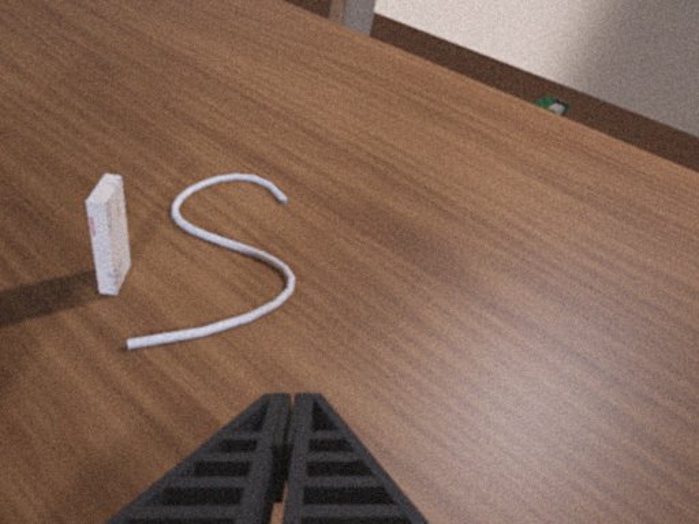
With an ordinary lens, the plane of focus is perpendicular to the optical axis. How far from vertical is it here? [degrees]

37

